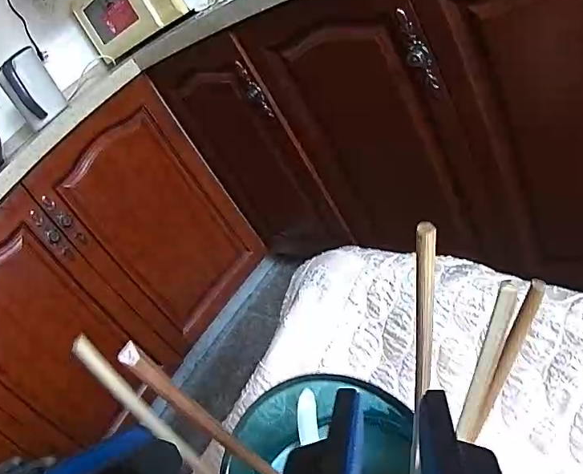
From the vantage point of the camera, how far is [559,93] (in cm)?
61.6

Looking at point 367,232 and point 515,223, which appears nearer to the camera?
point 515,223

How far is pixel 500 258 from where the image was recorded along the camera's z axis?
3.106ft

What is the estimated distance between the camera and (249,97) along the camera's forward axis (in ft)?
3.44

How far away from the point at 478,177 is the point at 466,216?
0.11m

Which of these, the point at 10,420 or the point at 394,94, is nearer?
the point at 394,94

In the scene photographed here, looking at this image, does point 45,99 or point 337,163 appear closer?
point 337,163

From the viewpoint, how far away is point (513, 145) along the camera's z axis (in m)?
0.73

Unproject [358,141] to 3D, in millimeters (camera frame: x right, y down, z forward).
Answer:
(129, -189, 958)

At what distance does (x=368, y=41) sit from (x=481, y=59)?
0.19 m

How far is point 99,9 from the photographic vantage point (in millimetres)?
1412

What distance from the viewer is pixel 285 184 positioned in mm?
1221

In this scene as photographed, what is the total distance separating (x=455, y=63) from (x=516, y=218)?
0.32m

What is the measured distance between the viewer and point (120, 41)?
1470 mm

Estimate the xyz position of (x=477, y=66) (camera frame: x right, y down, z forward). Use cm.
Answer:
(26.9, -26.3, 67.5)

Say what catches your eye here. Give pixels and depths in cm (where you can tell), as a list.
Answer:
- single chopstick [423,322]
- cup [261,443]: 24.9 cm

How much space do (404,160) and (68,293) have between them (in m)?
0.84

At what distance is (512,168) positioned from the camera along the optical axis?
0.77m
